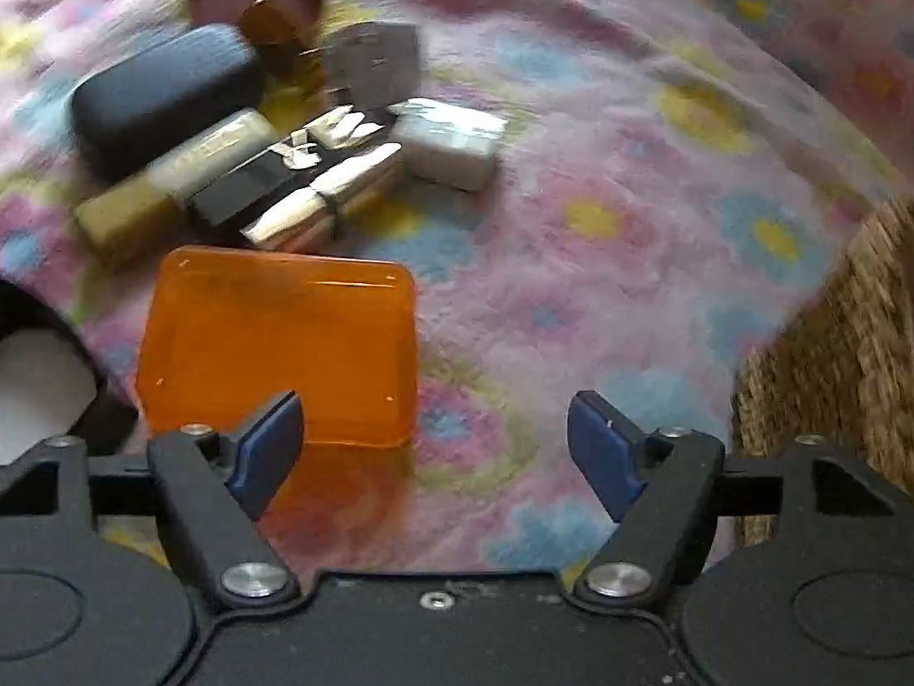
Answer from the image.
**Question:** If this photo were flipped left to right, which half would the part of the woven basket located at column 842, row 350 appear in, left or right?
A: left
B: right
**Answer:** A

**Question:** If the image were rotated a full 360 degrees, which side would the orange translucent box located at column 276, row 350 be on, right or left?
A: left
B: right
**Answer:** A

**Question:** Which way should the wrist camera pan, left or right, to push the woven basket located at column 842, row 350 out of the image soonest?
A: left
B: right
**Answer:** A

